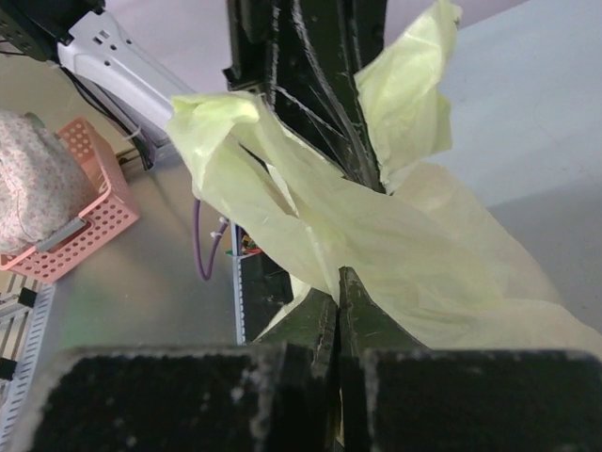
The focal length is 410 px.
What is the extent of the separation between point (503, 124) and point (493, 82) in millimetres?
92

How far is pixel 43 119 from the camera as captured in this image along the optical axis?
78.9cm

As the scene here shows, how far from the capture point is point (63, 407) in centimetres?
3.4

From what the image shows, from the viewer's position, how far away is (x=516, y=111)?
1.785ft

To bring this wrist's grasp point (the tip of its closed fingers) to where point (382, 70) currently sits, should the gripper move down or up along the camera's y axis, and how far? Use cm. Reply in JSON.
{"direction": "up", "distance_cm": 8.0}

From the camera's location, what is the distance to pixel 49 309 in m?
0.699

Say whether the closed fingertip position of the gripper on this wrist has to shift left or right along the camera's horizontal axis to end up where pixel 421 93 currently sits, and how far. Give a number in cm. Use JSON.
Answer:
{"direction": "right", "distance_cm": 3.0}

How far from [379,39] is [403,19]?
2.034 ft

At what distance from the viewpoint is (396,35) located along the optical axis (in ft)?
2.405

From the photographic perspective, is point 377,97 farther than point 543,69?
No

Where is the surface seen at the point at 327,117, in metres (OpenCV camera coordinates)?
(0.014, -0.055, 0.204)

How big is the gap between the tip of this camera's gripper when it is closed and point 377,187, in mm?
65

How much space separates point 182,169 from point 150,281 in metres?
0.227

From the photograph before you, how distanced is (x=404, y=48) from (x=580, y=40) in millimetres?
609

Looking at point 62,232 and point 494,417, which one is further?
point 62,232

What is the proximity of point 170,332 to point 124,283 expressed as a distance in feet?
0.477

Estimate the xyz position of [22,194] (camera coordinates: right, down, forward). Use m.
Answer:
(-0.410, -0.047, 0.636)

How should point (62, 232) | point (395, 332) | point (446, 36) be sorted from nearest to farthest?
point (395, 332), point (446, 36), point (62, 232)

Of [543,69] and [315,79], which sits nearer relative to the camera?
[315,79]

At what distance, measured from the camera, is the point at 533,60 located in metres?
0.583

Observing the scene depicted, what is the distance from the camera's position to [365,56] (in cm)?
18.2

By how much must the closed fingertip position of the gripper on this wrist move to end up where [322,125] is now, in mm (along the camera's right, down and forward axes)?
(-3, -70, 62)

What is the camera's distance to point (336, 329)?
0.091 m

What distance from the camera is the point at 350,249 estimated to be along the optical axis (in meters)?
0.133

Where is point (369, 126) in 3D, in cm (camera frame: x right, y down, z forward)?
(3.1, -4.4, 17.9)

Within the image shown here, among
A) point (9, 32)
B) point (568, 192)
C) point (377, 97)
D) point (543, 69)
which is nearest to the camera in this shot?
point (377, 97)

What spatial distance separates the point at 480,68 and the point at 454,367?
69.8 centimetres
